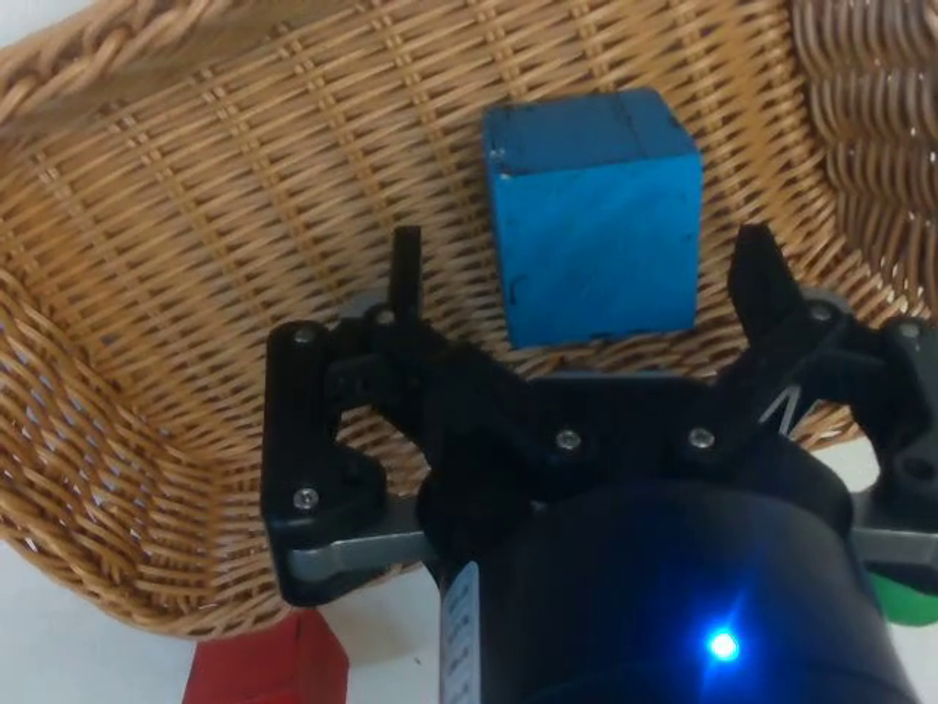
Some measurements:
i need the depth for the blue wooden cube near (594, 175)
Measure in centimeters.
21.4 cm
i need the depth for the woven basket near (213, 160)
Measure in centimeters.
26.2 cm
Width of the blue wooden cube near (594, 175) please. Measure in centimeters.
5.0 cm
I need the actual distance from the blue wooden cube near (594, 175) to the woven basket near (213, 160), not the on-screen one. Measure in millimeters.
116 mm
